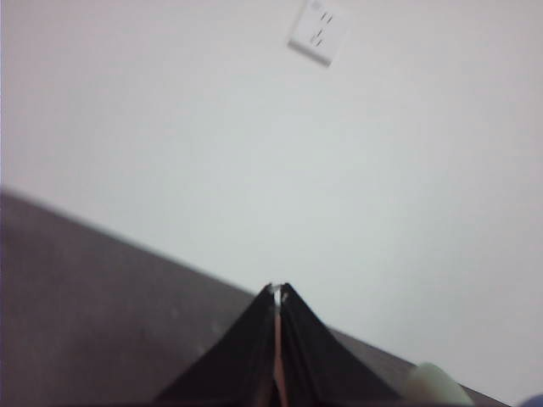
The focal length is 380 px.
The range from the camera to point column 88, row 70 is 678 millimeters.
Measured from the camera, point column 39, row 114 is 678 millimeters away.
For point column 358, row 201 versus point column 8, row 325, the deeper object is point column 358, row 201.
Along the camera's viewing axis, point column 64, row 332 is 415 millimeters out.
